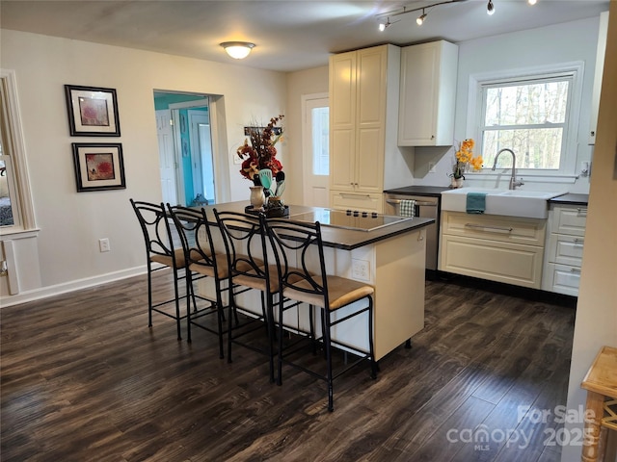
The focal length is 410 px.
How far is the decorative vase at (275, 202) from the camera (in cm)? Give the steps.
Edges: (265, 206), (287, 206)
Actual size ≈ 16.7 cm
Size in the image = 287 − 265 = 22 px
Depth = focal length × actual size ÷ size in the image = 410 × 16.7 ÷ 22 = 311.2 cm
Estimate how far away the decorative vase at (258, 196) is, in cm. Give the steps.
Edges: (256, 185), (258, 209)
Actual size ≈ 18.8 cm
Size in the image = √((258 − 256)² + (209 − 185)²) = 24 px
Depth = focal length × actual size ÷ size in the image = 410 × 18.8 ÷ 24 = 321.2 cm
